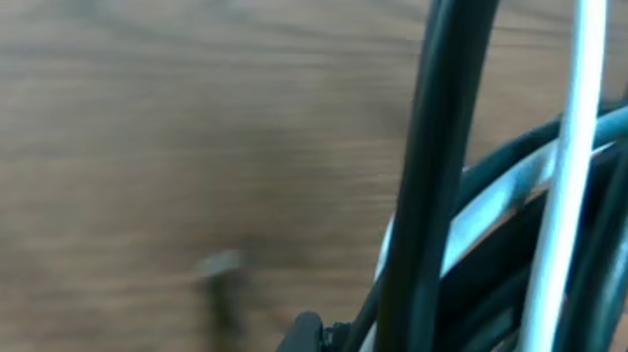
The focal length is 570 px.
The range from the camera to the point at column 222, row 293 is 287mm.
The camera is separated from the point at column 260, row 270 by 294mm.
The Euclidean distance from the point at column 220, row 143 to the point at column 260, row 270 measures 79mm.
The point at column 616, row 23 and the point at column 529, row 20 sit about 69mm from each other.
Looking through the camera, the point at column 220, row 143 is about 326mm away.
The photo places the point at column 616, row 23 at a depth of 399mm.
